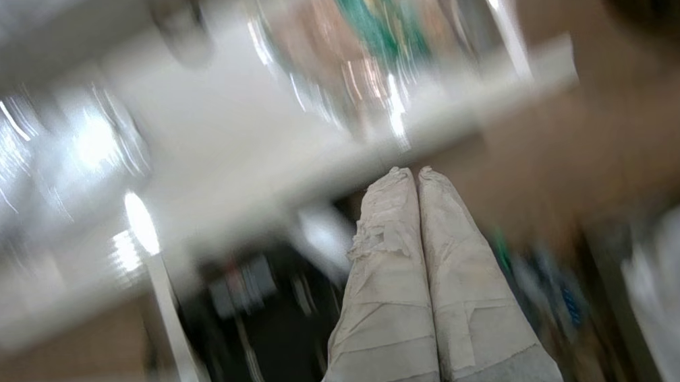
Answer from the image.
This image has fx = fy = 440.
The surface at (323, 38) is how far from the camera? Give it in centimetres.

The surface at (323, 38) sits about 57.0 cm away.

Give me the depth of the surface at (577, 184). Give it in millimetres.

Somewhere near 1026 mm.

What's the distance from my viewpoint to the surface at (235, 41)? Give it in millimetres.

I'd say 630 mm.

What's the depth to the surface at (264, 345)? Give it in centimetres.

Close to 86.1 cm.

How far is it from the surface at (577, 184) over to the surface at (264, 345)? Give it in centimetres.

Around 82.5 cm.

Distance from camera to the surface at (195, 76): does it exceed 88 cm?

No

